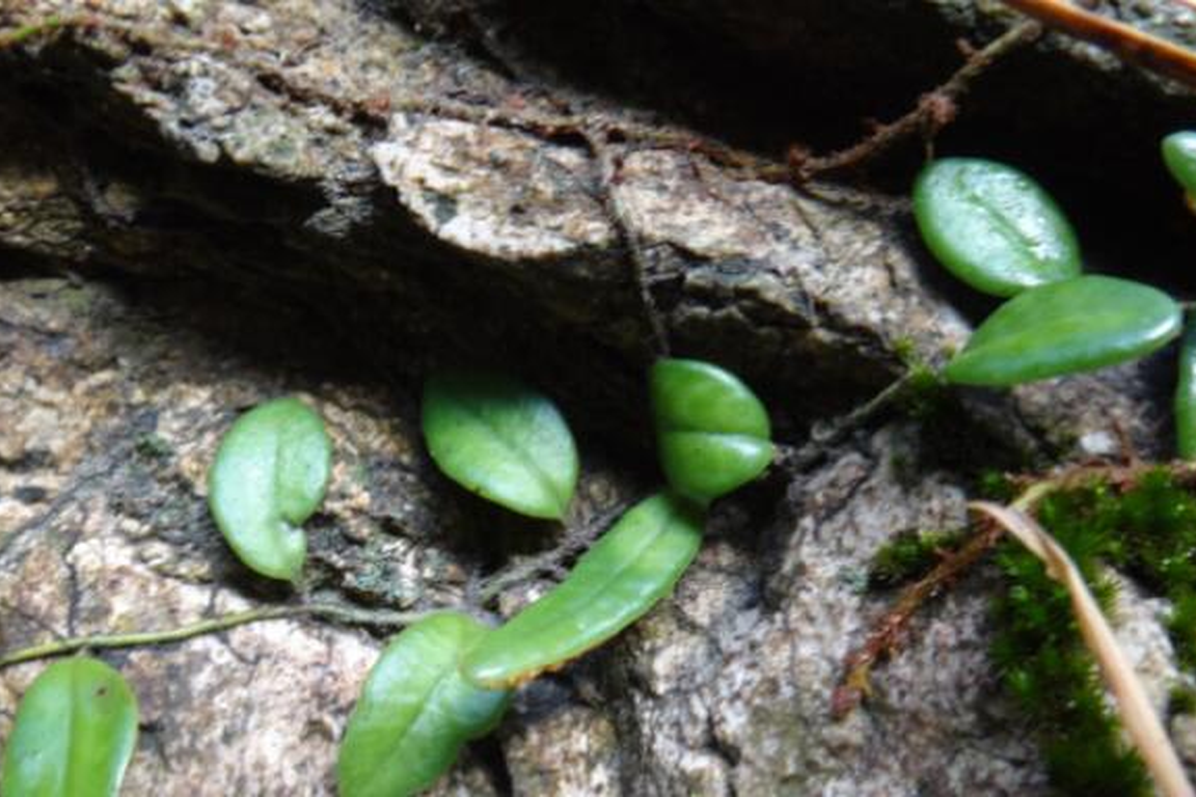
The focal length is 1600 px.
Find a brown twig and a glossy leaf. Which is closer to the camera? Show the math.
Brown twig: at (912, 121), depth: about 18.5 cm
Glossy leaf: at (1066, 331), depth: about 16.3 cm
Depths: 16.3 < 18.5
Closer to the camera: glossy leaf
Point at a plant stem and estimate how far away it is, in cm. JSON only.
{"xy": [167, 636], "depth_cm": 18.9}
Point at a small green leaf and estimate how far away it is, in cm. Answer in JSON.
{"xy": [594, 594], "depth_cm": 17.5}
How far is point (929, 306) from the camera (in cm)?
18.3
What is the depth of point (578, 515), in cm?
19.6
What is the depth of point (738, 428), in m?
0.179
